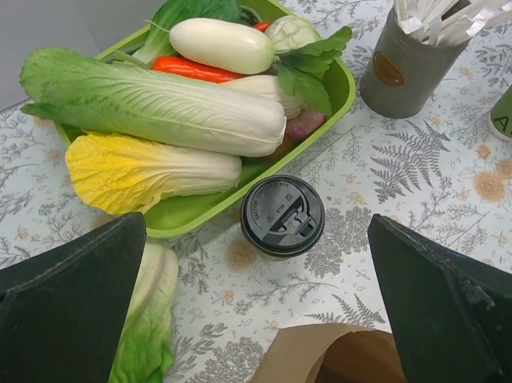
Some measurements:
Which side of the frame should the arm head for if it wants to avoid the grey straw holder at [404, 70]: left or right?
Left

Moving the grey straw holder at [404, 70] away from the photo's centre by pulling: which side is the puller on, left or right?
Right

